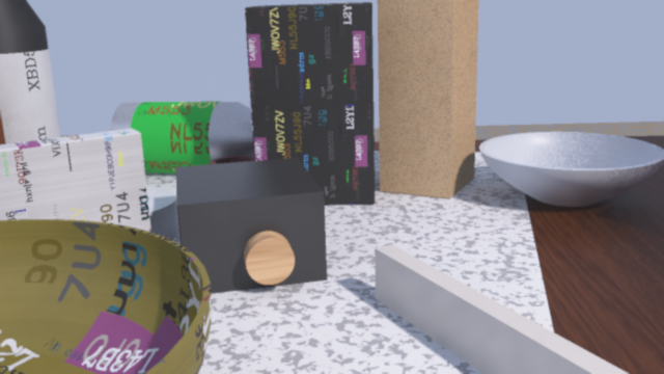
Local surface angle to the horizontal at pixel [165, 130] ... 67 deg
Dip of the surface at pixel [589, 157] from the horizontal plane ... 43 deg
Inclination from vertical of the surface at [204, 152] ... 11 deg
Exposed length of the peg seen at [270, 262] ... 0.4 in
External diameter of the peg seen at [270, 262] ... 0.8 in
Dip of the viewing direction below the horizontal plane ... 16 deg
